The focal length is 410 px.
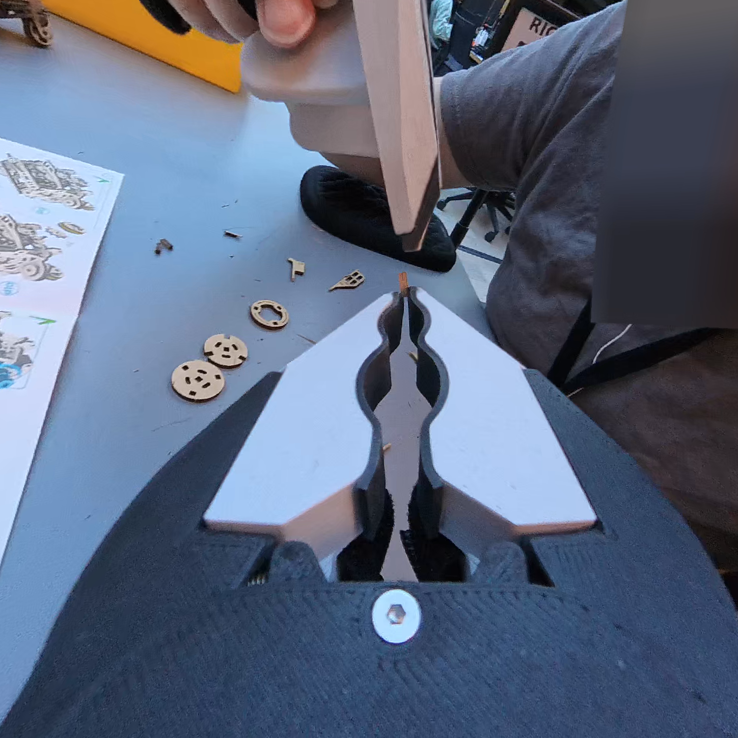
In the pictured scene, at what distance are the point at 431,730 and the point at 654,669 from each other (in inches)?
1.00

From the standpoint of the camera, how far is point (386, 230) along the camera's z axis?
41.0 centimetres

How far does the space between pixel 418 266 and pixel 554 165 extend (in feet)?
0.537

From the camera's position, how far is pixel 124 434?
0.672 ft

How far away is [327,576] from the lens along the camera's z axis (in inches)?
3.11

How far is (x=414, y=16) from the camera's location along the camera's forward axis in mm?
101

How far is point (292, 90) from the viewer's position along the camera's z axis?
12.0cm

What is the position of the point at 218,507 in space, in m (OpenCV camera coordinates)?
(-0.024, 0.022, 0.072)

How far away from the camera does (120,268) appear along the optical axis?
0.861ft

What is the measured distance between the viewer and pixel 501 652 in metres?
0.049

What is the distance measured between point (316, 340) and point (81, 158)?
0.218 meters

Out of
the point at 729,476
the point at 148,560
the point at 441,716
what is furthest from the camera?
the point at 729,476

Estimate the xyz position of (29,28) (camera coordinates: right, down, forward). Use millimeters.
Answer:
(-293, -299, 362)

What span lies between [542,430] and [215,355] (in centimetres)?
21.0

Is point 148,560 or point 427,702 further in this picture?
point 148,560

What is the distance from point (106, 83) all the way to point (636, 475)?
51.8 cm

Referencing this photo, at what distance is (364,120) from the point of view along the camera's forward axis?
15.1cm

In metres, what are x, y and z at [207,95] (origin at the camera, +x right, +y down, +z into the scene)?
(-0.184, -0.319, 0.467)

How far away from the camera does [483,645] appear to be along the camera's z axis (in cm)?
5.0

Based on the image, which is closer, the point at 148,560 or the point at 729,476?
the point at 148,560

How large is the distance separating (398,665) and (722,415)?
0.279 meters

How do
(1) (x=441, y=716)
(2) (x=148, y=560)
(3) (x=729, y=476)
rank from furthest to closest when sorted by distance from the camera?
1. (3) (x=729, y=476)
2. (2) (x=148, y=560)
3. (1) (x=441, y=716)

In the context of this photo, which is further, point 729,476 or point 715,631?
point 729,476
